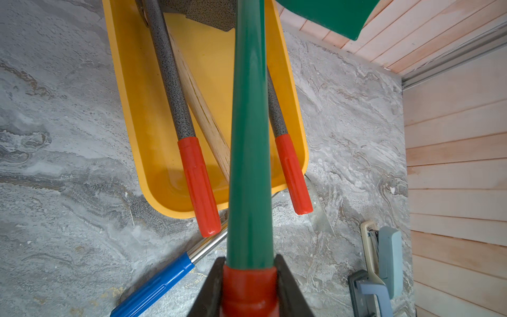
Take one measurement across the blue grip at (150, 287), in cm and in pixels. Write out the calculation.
Physical size ≈ 2.7 cm
Opposite edges: (146, 282), (159, 298)
Apparent size = sqrt((159 - 146)^2 + (298 - 282)^2) = 21 px
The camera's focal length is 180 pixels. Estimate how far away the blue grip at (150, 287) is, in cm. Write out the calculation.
Depth = focal length * physical size / apparent size = 180 * 2.7 / 21 = 23.1 cm
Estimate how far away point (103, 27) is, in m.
0.270
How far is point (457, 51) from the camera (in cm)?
46.1
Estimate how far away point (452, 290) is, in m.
0.458
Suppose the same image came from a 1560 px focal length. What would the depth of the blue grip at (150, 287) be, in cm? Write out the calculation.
Depth = focal length * physical size / apparent size = 1560 * 2.7 / 21 = 200.6 cm
